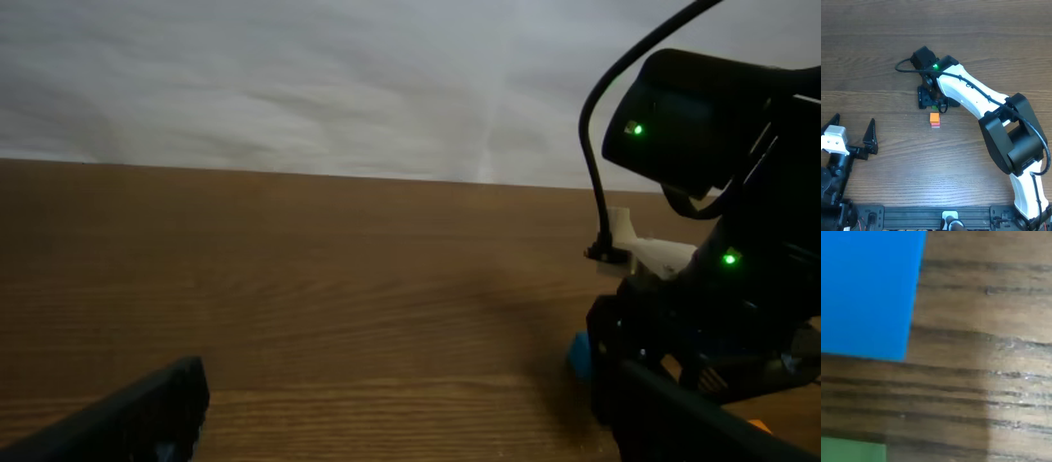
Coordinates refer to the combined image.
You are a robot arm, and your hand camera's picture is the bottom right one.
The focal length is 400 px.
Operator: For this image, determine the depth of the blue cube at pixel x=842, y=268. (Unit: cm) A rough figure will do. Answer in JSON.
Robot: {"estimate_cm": 6}
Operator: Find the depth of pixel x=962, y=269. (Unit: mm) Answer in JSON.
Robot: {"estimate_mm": 92}
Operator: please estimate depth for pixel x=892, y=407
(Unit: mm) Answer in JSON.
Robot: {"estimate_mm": 100}
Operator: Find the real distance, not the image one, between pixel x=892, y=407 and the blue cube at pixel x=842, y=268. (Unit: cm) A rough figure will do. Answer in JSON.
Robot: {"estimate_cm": 5}
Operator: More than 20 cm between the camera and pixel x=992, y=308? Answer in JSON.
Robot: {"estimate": false}
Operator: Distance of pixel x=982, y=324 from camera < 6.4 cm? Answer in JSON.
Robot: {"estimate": false}
